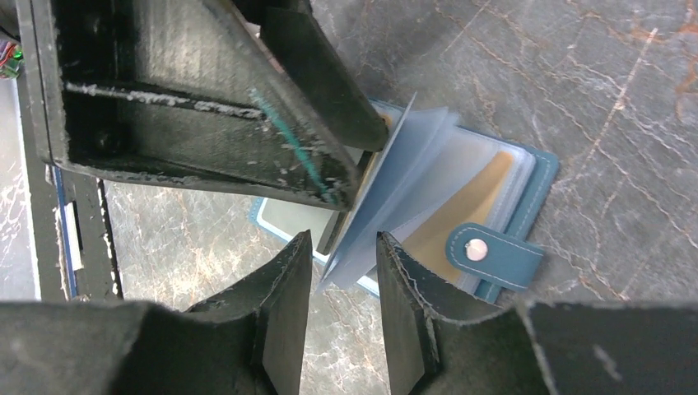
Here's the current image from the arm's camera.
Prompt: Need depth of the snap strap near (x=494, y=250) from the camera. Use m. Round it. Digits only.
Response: 0.15

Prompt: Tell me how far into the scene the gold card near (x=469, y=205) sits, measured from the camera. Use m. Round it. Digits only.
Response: 0.17

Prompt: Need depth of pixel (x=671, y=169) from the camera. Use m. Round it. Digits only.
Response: 0.15

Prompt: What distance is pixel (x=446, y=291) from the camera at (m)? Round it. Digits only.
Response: 0.08

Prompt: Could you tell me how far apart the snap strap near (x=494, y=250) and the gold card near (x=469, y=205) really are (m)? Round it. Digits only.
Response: 0.03

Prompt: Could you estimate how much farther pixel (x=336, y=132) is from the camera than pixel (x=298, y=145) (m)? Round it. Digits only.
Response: 0.09

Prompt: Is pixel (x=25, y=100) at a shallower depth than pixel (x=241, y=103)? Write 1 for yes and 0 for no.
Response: 0

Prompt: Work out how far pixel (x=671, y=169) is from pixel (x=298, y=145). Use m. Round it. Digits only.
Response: 0.16

